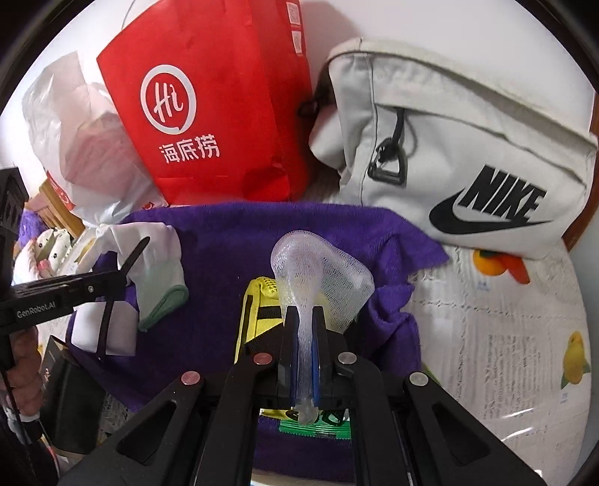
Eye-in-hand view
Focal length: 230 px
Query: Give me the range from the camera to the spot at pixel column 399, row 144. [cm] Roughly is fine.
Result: 16 centimetres
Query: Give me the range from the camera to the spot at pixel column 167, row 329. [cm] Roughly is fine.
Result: 18 centimetres
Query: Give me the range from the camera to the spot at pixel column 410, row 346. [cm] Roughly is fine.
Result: 13 centimetres
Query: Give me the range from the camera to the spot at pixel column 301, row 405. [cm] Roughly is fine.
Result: 9 centimetres
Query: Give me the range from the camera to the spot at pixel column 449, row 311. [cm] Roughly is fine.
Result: 16 centimetres
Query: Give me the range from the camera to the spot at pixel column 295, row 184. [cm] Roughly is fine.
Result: 24 centimetres
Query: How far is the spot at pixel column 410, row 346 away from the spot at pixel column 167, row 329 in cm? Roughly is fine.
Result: 20 centimetres
